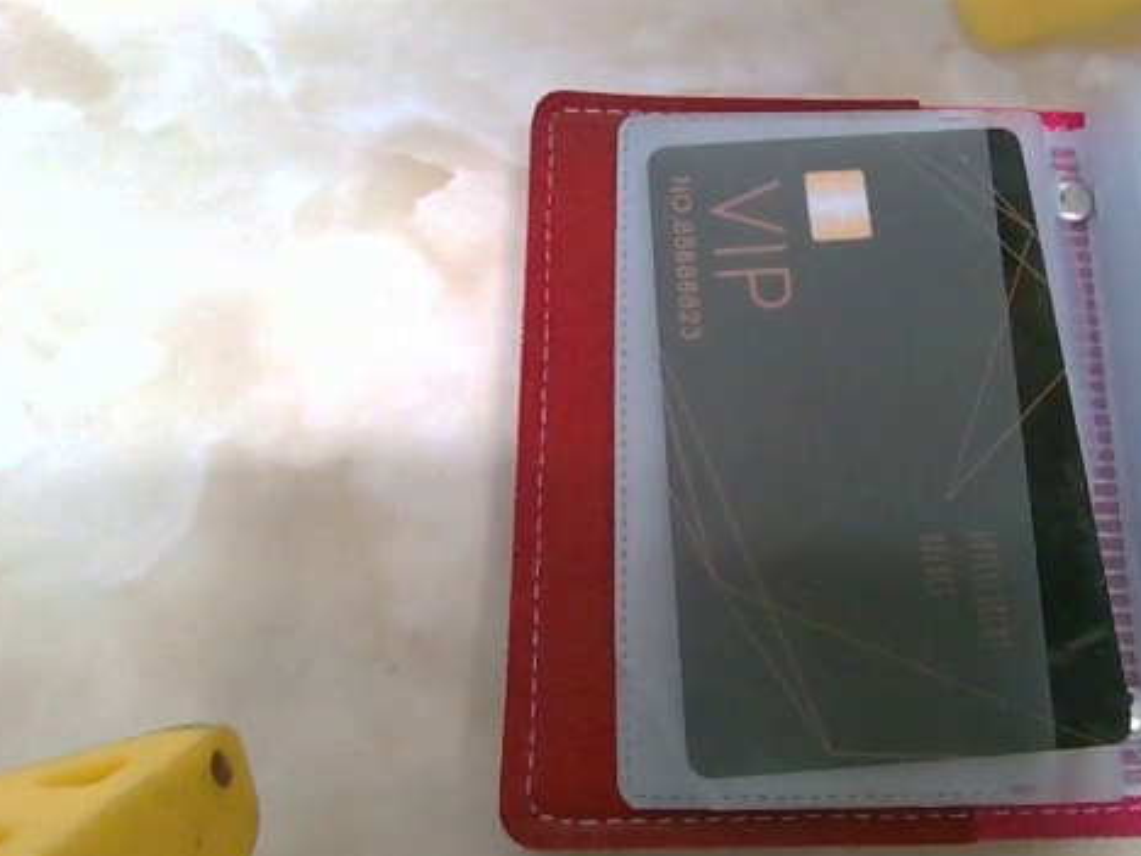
To push the pocketed credit card at (895, 596) off the farther of the photo's left and right edges, which side of it do I poke, left or right?
right
For the quickest grab of the pocketed credit card at (895, 596), should the gripper parked at the right or left edge of the picture be used?
right
